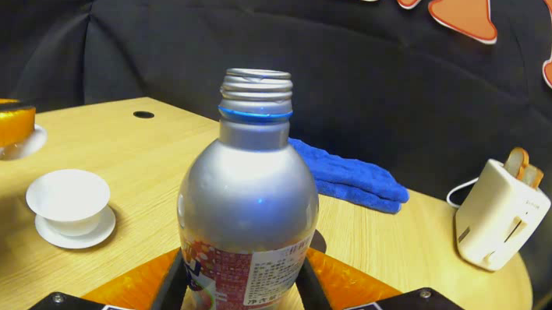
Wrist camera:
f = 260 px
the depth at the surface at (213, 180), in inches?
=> 3.3
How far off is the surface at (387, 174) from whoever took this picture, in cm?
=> 44.9
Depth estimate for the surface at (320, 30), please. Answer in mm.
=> 396
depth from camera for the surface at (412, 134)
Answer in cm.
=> 42.0
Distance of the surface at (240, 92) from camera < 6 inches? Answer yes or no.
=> yes
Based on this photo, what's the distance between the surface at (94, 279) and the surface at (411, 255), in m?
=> 0.368
